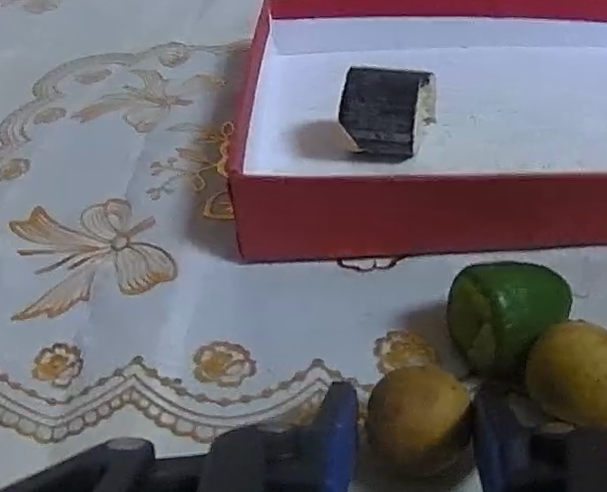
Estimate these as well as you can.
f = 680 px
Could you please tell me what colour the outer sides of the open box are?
The outer sides of the box are red.
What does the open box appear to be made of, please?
It looks like cardboard.
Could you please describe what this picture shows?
A gripper is positioned around a round yellowish-brown object on a patterned tablecloth, with a green object and another yellowish object beside it and a red-sided box holding a dark block behind them.
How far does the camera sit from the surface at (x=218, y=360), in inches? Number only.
7.7
